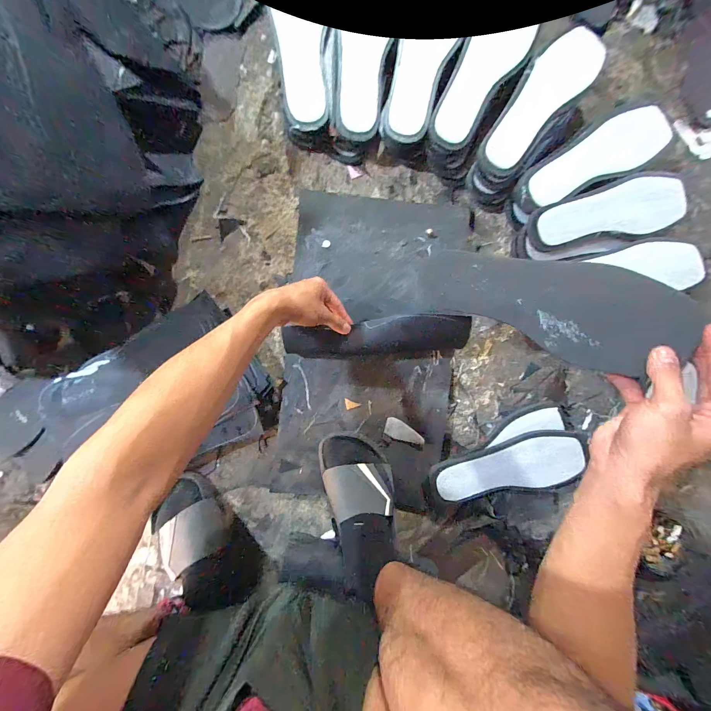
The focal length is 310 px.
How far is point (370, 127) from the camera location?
0.479 metres

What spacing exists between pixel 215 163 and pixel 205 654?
26.02 inches

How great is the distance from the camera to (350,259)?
1.716 feet

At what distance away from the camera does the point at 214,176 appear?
50.7 cm

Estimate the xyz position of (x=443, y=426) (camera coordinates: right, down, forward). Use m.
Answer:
(0.150, 0.122, 0.528)

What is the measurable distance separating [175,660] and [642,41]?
1115 millimetres

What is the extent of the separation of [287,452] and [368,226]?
0.409 metres

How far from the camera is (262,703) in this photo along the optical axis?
0.287m

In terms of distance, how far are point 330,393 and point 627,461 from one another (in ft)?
1.248

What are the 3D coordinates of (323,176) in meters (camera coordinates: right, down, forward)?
(-0.056, -0.311, 0.534)

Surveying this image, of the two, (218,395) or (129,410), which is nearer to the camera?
(129,410)

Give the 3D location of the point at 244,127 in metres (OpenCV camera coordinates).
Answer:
(-0.184, -0.376, 0.508)

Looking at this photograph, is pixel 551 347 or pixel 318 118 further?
pixel 318 118

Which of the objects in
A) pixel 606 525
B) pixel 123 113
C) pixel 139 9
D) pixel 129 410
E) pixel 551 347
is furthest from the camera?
pixel 139 9

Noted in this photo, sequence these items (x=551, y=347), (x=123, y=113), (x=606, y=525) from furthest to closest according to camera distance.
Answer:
(x=123, y=113), (x=551, y=347), (x=606, y=525)

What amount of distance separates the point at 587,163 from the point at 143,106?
26.34 inches

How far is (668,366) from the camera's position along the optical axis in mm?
263

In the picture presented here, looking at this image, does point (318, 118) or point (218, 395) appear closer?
point (218, 395)

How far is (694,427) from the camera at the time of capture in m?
0.243

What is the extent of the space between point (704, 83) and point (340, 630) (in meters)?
1.026

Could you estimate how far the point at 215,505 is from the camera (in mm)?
509

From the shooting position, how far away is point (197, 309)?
1.705 feet

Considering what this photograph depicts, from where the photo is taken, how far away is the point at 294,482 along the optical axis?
522 mm
